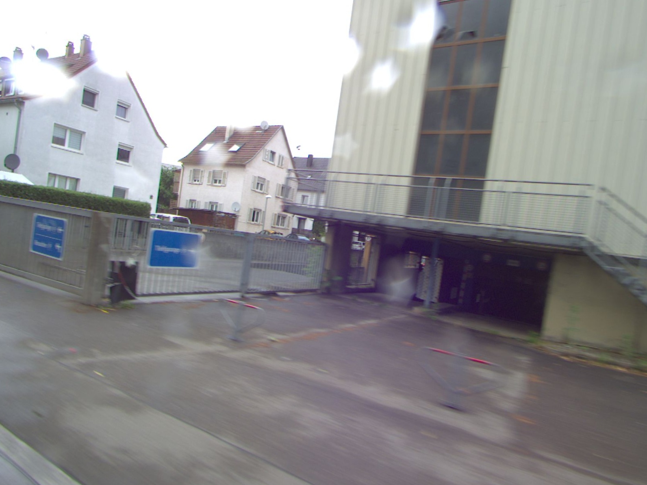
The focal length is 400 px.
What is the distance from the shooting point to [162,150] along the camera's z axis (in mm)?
30171

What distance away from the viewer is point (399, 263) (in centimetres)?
1797

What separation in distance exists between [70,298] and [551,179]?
34.3ft

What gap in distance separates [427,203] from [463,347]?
422 cm

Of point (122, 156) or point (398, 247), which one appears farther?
point (122, 156)

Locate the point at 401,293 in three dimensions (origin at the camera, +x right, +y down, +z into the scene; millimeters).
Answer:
(3605, 2267, 18476)

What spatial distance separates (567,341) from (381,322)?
4430 millimetres

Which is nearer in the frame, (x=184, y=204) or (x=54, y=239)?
(x=54, y=239)

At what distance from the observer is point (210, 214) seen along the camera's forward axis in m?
35.7

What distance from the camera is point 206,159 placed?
37862 millimetres

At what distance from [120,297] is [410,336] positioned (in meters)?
5.36

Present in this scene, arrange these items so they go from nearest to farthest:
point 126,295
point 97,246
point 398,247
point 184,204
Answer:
point 97,246, point 126,295, point 398,247, point 184,204

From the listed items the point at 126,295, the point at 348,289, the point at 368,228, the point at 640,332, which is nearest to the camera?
the point at 126,295

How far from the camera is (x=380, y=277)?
16290 millimetres

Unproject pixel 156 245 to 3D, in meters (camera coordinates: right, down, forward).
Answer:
(-3.12, 0.06, 7.50)

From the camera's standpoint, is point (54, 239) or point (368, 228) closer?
point (54, 239)

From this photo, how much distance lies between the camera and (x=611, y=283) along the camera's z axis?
29.5 feet

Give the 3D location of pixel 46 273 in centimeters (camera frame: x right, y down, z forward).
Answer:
(-514, 56, 741)

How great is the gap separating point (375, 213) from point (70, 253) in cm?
768

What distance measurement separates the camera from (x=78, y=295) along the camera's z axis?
6729 mm

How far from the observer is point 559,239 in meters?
8.64

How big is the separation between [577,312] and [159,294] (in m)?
8.21

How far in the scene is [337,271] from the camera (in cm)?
1325
